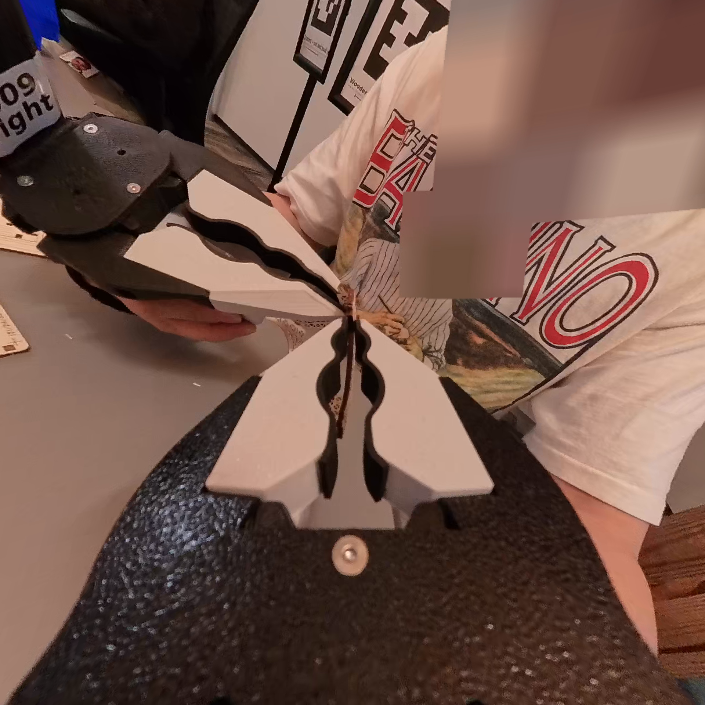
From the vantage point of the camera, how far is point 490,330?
0.312 metres

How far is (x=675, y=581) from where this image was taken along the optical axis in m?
0.537

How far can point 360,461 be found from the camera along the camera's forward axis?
25.9 centimetres

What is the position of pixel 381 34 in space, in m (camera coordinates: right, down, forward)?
(0.060, -0.652, 0.607)

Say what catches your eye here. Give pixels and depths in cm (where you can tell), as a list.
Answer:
- lattice strip [348,383]
- grey bench [95,400]: 18.0 cm

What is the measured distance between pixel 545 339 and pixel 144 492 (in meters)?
0.329

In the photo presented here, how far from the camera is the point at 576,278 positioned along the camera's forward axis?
267 mm

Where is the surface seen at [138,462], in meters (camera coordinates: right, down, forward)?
(-0.124, 0.064, 0.172)

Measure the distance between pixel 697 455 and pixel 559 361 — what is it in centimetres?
170.9

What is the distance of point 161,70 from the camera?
0.708 metres

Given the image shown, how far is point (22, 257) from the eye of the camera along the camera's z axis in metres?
0.216

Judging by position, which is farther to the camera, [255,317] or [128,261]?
[255,317]

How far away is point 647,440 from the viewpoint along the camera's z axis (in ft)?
0.753

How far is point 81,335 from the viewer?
7.94 inches

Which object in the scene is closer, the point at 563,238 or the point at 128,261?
the point at 128,261

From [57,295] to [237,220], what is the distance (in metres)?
0.168

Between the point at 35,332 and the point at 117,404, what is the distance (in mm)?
70
